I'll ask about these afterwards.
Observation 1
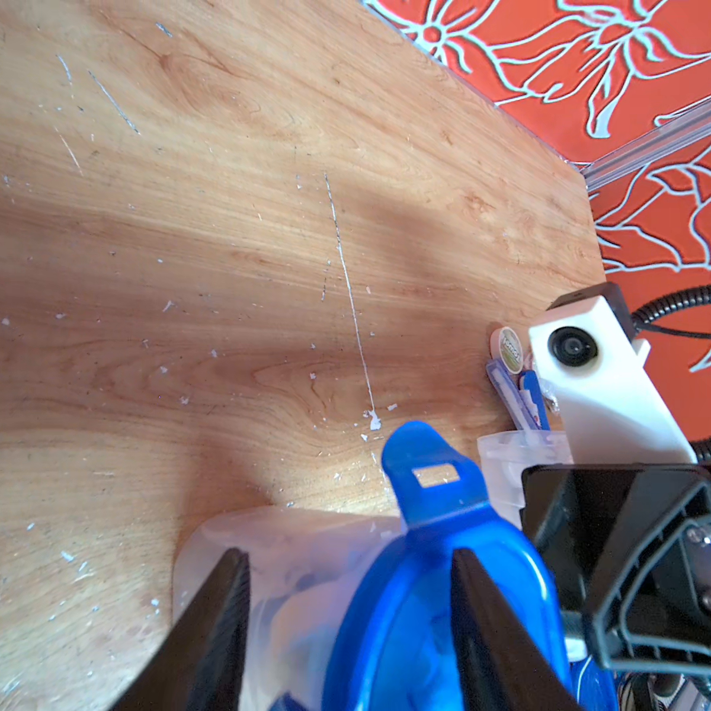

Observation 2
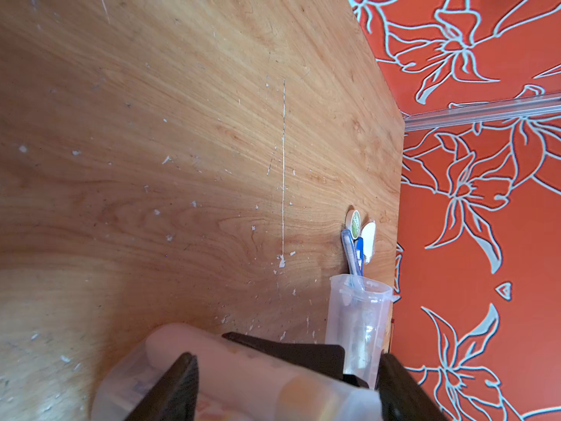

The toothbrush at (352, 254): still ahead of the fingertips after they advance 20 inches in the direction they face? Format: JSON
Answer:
{"answer": false}
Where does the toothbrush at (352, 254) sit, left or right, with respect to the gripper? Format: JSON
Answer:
{"answer": "right"}
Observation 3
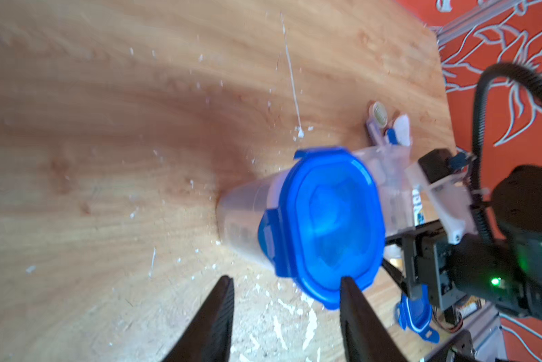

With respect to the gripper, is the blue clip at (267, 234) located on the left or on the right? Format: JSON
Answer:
{"answer": "left"}
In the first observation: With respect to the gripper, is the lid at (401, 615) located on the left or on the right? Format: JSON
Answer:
{"answer": "right"}
